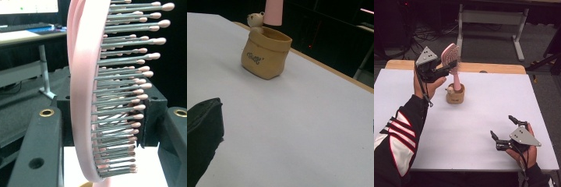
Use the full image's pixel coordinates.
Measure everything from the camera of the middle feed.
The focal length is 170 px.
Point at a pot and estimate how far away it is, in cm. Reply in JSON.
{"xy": [264, 58], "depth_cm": 29.6}
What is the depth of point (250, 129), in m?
0.203
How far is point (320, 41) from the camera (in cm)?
185.2
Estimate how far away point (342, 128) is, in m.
0.254
